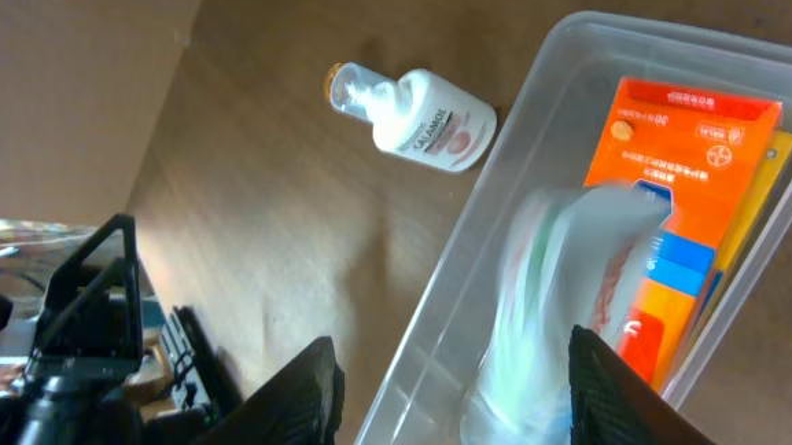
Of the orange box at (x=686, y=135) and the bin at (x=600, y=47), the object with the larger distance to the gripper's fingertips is the bin.
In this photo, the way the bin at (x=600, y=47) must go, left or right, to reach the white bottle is left.
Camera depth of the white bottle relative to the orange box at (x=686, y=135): farther.
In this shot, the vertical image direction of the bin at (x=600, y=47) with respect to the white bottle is up.
